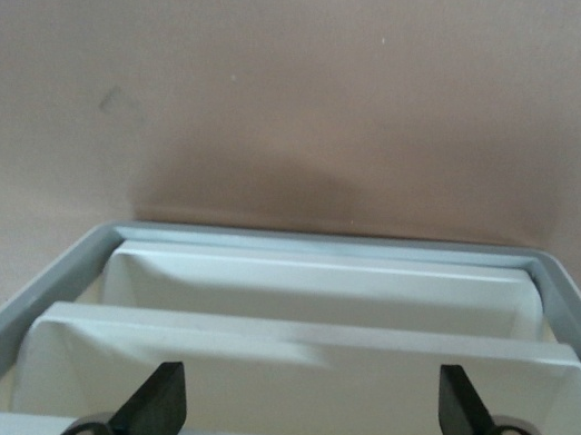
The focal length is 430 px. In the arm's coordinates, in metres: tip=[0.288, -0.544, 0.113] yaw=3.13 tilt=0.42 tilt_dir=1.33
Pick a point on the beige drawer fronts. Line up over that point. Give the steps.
Beige drawer fronts: at (304, 343)
Going straight down, the gripper lands at: (324, 323)
Offset right in the picture: about -0.008 m
Offset up in the picture: about -0.006 m
Picture right, in the arm's axes = (cos(yaw), sin(yaw)) = (cos(3.13), sin(3.13)) = (-1.000, 0.012)
Picture up, in the arm's axes = (-sin(yaw), cos(yaw)) = (-0.012, -1.000)
Move = offset right * picture right + offset up * picture up = -0.008 * (-1.000, 0.012) + (-0.006) * (-0.012, -1.000) = (0.008, 0.006) m
Target = tip + move = (0.288, -0.544) + (0.008, 0.006) = (0.296, -0.538) m
Length of the move = sqrt(0.008^2 + 0.006^2) = 0.010 m
Lined up before the move (within 0.02 m)? 0.010 < 0.02, so yes
